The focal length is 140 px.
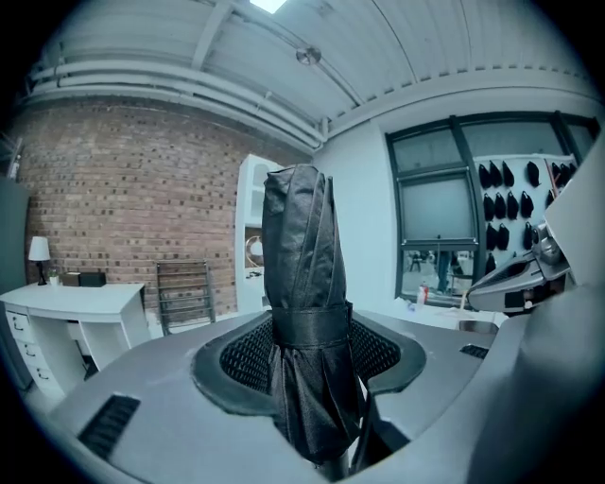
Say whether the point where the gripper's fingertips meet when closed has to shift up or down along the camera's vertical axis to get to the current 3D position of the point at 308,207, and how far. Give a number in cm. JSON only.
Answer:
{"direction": "up", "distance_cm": 7.4}

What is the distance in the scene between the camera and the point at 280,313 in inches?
2.87

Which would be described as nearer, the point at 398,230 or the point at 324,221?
the point at 324,221

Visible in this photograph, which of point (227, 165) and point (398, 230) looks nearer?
point (227, 165)

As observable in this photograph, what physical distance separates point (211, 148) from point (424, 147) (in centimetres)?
238.6

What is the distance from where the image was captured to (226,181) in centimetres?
126.1

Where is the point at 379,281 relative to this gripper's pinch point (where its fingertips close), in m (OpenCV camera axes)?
(0.766, 0.356, 1.255)

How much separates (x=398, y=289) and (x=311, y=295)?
1.81 meters

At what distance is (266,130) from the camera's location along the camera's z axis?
1.49 m

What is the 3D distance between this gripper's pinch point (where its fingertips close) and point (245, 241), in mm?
1276

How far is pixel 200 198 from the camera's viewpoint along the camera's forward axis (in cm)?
110.8

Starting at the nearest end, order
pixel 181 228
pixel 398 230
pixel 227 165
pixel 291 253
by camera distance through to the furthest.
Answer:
pixel 291 253
pixel 181 228
pixel 227 165
pixel 398 230

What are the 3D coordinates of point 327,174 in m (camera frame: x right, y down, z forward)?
(0.310, -0.938, 1.860)

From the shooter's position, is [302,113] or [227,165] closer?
[227,165]

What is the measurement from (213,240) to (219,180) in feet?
1.95

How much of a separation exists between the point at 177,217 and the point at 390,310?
218.7 cm

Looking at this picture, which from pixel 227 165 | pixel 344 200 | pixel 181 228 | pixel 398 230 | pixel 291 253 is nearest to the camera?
pixel 291 253

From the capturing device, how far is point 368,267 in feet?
4.79

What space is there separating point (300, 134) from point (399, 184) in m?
1.37

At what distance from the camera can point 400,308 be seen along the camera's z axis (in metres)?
1.24

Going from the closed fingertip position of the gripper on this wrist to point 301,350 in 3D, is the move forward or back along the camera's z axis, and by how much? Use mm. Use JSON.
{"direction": "back", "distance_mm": 43}

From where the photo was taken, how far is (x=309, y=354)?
66 mm

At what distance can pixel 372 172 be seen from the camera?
142.1cm

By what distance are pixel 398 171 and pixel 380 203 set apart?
1.937ft

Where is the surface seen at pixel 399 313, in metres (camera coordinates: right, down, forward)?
(0.926, 0.704, 1.173)

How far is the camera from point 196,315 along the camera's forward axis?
1.04m

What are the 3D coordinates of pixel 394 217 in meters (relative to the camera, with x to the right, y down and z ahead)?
(0.953, -0.257, 1.370)
